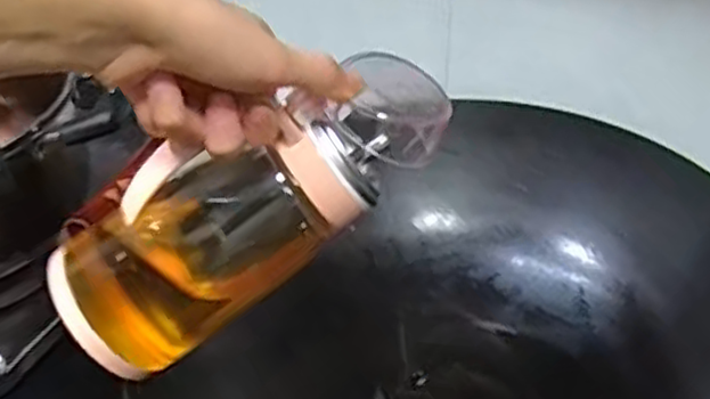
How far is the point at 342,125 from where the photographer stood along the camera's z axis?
0.394 m

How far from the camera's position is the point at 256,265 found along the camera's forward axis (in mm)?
409

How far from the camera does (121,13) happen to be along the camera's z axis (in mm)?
287

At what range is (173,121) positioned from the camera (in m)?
0.332

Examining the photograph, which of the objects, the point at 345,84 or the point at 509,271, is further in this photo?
the point at 509,271

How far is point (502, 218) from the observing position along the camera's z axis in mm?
633

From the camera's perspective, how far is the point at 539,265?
2.030ft

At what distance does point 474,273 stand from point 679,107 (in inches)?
8.61

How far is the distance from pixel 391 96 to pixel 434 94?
0.025m

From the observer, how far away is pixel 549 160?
2.033 ft

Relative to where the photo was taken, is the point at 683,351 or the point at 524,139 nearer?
the point at 683,351

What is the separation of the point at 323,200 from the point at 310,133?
0.035 m

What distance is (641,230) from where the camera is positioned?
23.27 inches

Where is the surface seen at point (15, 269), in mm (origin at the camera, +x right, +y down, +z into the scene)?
(-275, 57, 645)

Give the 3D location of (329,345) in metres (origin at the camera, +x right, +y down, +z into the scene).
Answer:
(-0.017, 0.101, 0.553)

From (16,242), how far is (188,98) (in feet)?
1.118

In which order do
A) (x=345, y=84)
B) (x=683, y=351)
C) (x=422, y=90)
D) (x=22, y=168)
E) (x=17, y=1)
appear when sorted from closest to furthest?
(x=17, y=1) < (x=345, y=84) < (x=422, y=90) < (x=683, y=351) < (x=22, y=168)

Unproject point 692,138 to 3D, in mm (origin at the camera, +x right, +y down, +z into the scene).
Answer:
(280, -51, 671)

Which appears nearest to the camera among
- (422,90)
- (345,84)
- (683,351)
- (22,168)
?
(345,84)

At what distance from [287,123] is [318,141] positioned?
0.071 feet

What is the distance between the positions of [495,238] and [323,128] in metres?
0.280

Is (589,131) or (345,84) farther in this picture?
(589,131)

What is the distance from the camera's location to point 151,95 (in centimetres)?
32.7
